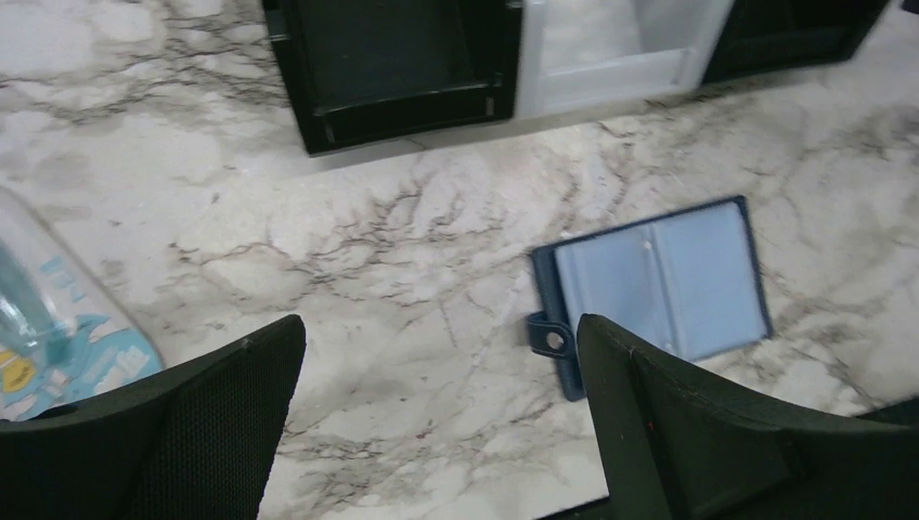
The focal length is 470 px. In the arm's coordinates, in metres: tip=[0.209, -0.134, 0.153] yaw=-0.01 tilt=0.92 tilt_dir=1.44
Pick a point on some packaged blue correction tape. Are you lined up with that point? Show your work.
Packaged blue correction tape: pixel (75, 347)
Where the gripper would land, going straight down: (412, 304)
Error right in the image ~ -0.187 m
Error up in the image ~ -0.022 m
Image right, in the arm's axes = (cos(yaw), sin(yaw)) = (cos(-0.01), sin(-0.01)) = (1.000, -0.010)
Image up, in the arm's axes = (-sin(yaw), cos(yaw)) = (0.010, 1.000)
Move = error right * image right + error up * image up = -0.187 * (1.000, -0.010) + (-0.022) * (0.010, 1.000) = (-0.187, -0.020) m
Target = tip + move = (0.209, -0.134) + (-0.187, -0.020) = (0.022, -0.154) m
Distance to move = sqrt((-0.187)**2 + (-0.020)**2) = 0.188 m
Lined up (within 0.02 m)? 0.188 >= 0.02, so no
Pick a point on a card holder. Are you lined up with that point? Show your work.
Card holder: pixel (659, 273)
Where the gripper would land, going straight down: (412, 304)
Error right in the image ~ 0.163 m
Error up in the image ~ 0.020 m
Image right, in the arm's axes = (cos(yaw), sin(yaw)) = (cos(-0.01), sin(-0.01)) = (1.000, -0.010)
Image up, in the arm's axes = (-sin(yaw), cos(yaw)) = (0.010, 1.000)
Move = error right * image right + error up * image up = 0.163 * (1.000, -0.010) + 0.020 * (0.010, 1.000) = (0.163, 0.018) m
Target = tip + move = (0.209, -0.134) + (0.163, 0.018) = (0.372, -0.116) m
Distance to move = sqrt(0.163**2 + 0.018**2) = 0.164 m
Lined up (within 0.02 m)? 0.164 >= 0.02, so no
